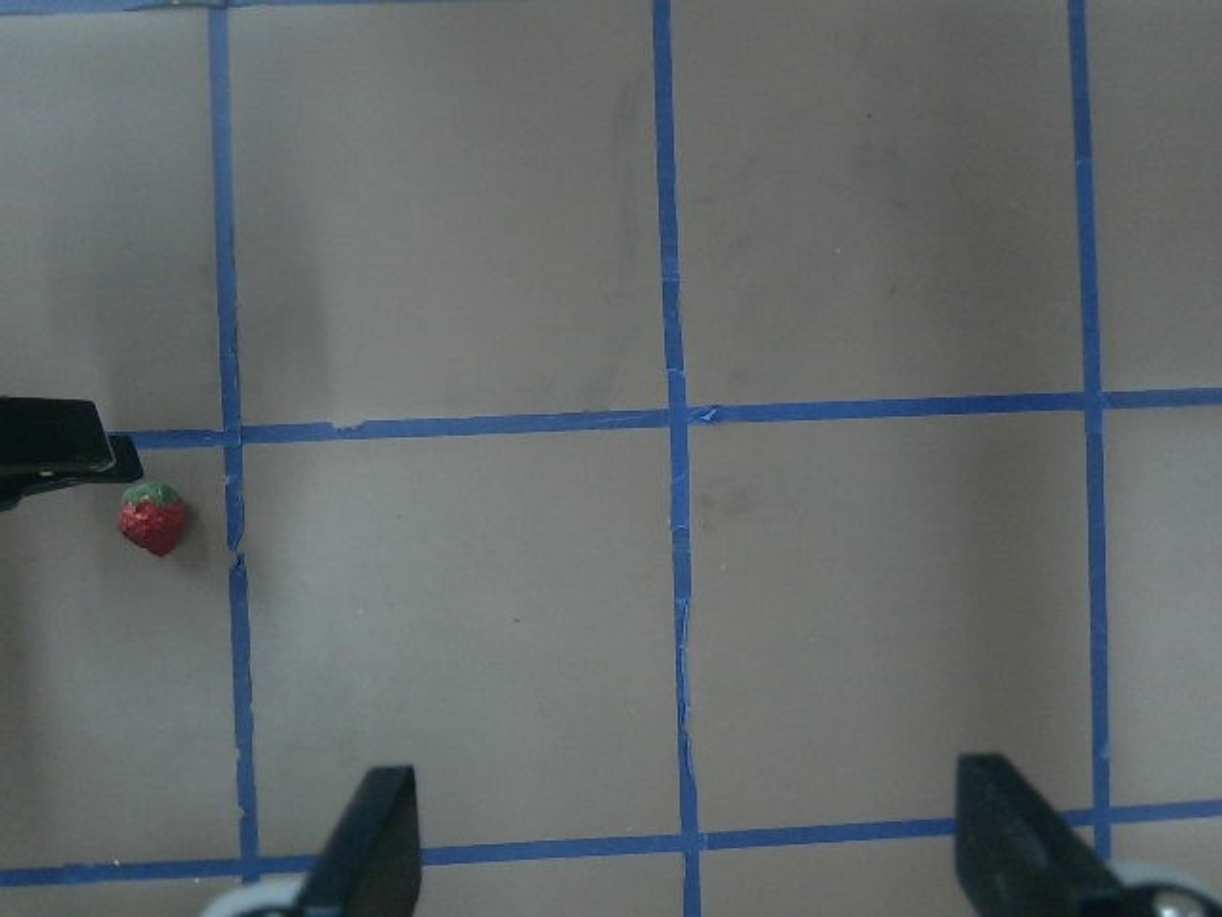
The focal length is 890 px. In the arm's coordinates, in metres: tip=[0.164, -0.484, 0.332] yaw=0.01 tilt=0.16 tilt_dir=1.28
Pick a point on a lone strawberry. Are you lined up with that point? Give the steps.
Lone strawberry: at (155, 518)
Going straight down, the gripper lands at: (615, 594)
Offset right in the image ≈ -0.237 m
Offset up in the image ≈ 0.047 m
Image right, in the arm's axes = (cos(yaw), sin(yaw)) = (cos(0.01), sin(0.01)) = (1.000, 0.010)
Image up, in the arm's axes = (-sin(yaw), cos(yaw)) = (-0.010, 1.000)
Move = offset right * image right + offset up * image up = -0.237 * (1.000, 0.010) + 0.047 * (-0.010, 1.000) = (-0.237, 0.045) m
Target = tip + move = (0.164, -0.484) + (-0.237, 0.045) = (-0.073, -0.439) m
Distance to move = sqrt((-0.237)^2 + 0.045^2) = 0.241 m
Lined up (within 0.02 m)? 0.241 >= 0.02, so no
